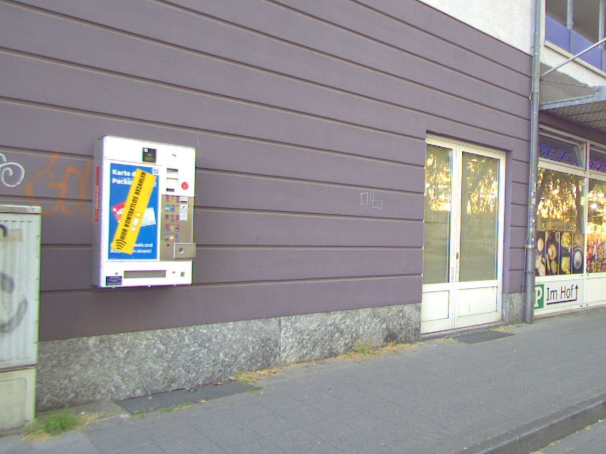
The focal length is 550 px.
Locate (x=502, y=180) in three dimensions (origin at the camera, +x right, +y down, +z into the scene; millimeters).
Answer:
(2856, -643, 7579)

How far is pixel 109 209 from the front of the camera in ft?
13.0

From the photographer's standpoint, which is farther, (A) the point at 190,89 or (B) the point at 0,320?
(A) the point at 190,89

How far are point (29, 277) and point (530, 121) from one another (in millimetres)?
6867

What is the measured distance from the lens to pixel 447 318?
6.89 metres

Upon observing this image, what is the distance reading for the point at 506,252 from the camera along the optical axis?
7.71 metres

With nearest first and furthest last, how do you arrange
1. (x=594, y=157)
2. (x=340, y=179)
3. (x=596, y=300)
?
(x=340, y=179), (x=596, y=300), (x=594, y=157)

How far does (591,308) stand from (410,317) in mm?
4843

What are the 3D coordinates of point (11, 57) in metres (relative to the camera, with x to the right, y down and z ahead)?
(-1.91, -1.08, 3.86)

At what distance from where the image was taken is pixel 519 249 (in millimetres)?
7728

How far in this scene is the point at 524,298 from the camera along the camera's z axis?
7.85 metres

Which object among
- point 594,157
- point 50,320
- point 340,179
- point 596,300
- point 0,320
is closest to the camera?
point 0,320

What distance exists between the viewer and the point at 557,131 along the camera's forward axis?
30.0 feet

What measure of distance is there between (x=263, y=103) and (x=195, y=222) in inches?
49.2

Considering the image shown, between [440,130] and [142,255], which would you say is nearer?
[142,255]

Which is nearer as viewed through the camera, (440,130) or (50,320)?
(50,320)

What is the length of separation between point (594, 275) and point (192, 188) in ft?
26.8

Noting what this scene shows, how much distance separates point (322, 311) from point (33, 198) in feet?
9.01

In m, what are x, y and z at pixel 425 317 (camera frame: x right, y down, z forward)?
(1.52, 1.09, 6.63)

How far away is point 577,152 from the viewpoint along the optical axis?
9.54 m

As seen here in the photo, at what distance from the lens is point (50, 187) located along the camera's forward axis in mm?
4000

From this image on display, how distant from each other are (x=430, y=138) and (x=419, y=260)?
1471 mm

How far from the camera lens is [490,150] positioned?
746 centimetres
